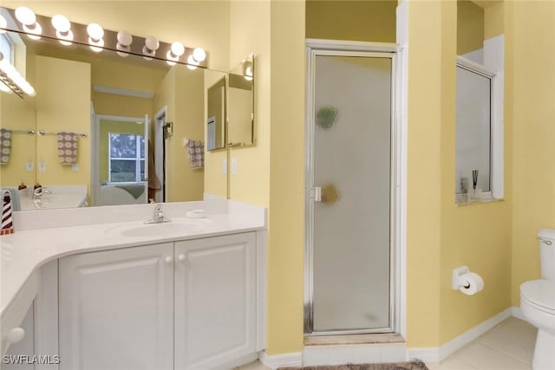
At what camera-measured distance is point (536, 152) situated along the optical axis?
7.42ft

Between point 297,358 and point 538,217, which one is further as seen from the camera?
point 538,217

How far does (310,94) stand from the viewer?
1.80 meters

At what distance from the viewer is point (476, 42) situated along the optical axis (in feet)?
8.57

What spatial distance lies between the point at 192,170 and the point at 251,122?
1.94ft

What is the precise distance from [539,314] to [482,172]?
1092 millimetres

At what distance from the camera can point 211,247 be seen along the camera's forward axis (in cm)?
157

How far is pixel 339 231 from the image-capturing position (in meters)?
1.88

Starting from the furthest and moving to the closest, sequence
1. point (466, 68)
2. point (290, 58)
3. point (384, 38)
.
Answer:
point (384, 38) > point (466, 68) > point (290, 58)

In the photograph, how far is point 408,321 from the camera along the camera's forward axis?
1817 millimetres

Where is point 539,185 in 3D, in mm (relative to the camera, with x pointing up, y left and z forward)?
(0, -2006, 2256)

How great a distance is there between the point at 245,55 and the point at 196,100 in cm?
47

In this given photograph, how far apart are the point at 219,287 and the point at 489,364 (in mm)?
1697

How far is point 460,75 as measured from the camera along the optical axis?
2.11 m

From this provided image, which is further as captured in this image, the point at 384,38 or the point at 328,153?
the point at 384,38

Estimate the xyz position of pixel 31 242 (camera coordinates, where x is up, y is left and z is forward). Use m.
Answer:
(-0.26, 1.12, 1.34)

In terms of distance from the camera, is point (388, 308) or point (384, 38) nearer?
point (388, 308)

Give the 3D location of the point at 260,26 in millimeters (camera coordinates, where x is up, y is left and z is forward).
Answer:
(966, 103, 1796)

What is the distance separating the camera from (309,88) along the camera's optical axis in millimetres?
1798

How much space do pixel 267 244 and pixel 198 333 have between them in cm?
58

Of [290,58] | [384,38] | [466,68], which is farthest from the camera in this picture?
[384,38]

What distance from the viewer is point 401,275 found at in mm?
1855

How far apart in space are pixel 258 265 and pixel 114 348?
784 mm
